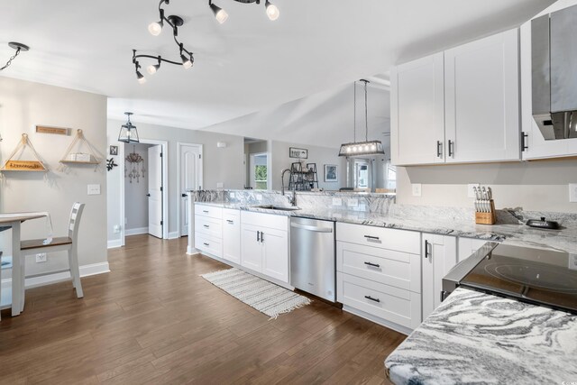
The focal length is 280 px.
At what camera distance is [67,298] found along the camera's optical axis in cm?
285

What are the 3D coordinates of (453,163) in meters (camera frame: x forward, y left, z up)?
(2.30, -1.37, 0.24)

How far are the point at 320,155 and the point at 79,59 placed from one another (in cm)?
680

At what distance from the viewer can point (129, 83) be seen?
10.9ft

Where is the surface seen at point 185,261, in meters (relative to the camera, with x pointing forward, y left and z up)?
(4.21, 1.56, -1.04)

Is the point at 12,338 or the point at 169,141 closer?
the point at 12,338

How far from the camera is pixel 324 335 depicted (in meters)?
2.13

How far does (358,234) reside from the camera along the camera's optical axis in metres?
2.34

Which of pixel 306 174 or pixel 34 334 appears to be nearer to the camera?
pixel 34 334

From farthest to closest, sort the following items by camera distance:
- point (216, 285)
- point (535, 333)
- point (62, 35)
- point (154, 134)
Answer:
point (154, 134) > point (216, 285) > point (62, 35) > point (535, 333)

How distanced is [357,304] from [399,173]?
131cm

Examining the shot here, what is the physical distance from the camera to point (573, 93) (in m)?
0.68

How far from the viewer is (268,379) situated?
1.67 metres

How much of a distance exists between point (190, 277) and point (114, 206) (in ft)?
8.94

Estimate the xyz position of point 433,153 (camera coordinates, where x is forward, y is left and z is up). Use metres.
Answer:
(2.30, -1.20, 0.32)

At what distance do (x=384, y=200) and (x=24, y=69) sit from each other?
3950 mm

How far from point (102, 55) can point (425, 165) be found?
3.17 meters

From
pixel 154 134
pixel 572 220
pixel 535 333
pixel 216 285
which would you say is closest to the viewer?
pixel 535 333

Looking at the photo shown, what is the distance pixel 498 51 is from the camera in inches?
76.6

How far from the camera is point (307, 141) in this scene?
8.06 metres

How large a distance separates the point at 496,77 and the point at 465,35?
0.51 m

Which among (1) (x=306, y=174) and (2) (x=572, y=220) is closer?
(2) (x=572, y=220)

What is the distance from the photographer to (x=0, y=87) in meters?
3.02
